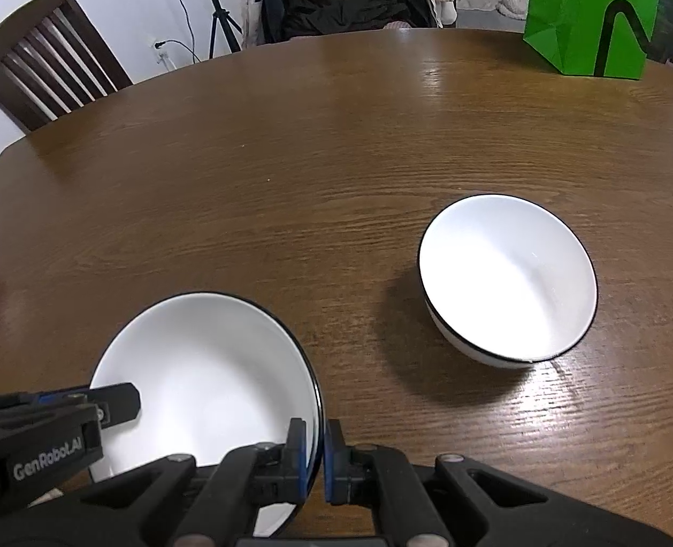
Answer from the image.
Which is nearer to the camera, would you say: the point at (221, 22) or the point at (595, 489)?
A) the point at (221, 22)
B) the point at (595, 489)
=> B
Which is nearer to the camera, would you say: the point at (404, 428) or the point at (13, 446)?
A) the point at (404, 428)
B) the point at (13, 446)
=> B
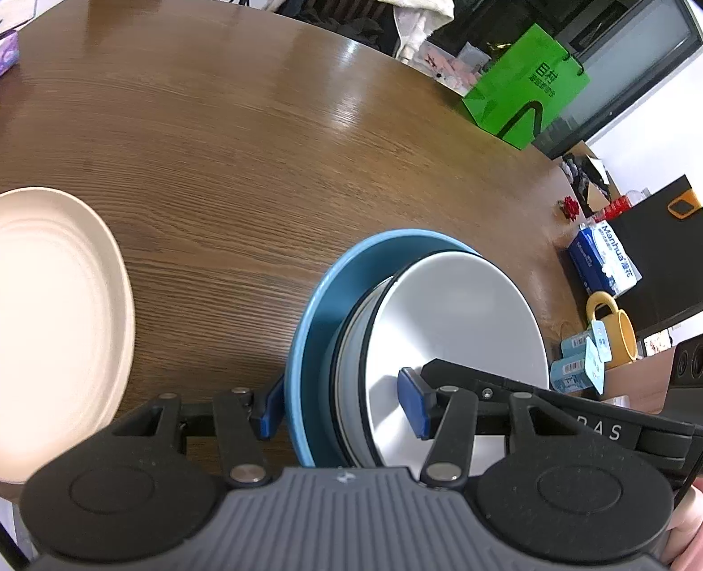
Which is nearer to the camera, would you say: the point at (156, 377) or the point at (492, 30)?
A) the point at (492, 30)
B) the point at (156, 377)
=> B
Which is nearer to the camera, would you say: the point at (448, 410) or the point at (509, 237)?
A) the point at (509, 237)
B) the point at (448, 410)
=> B
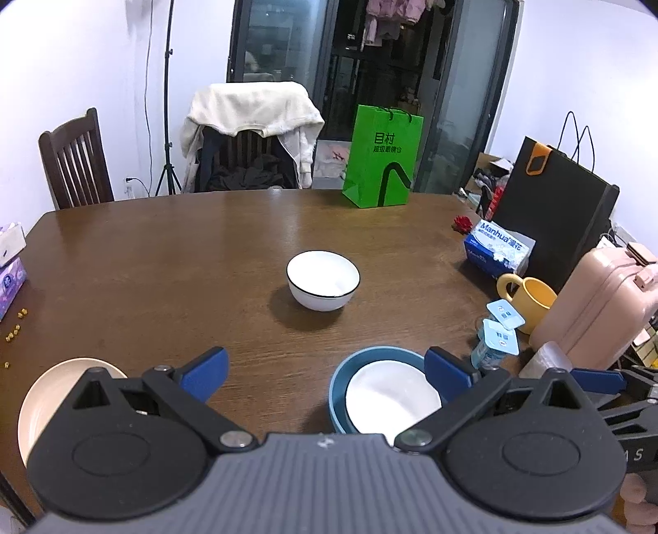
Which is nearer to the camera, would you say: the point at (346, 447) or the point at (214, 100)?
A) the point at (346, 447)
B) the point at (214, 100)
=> A
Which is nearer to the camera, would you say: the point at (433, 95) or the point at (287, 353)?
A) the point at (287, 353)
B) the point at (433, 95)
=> A
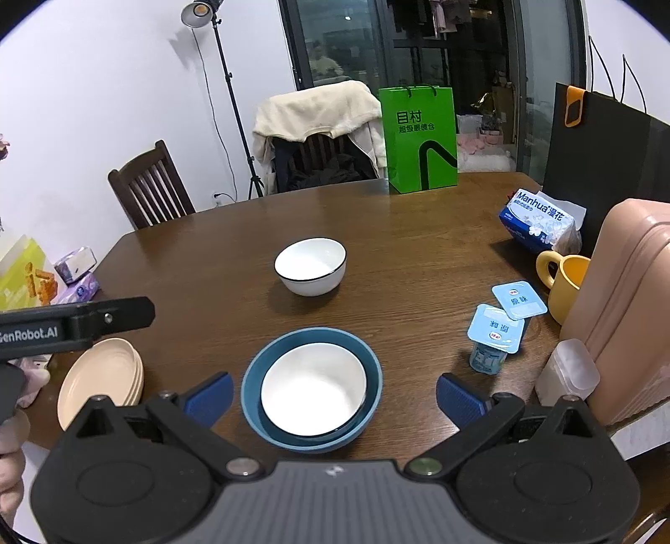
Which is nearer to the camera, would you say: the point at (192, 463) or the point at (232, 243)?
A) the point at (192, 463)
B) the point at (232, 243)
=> A
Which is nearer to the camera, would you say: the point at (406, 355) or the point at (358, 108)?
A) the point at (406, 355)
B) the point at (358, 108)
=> A
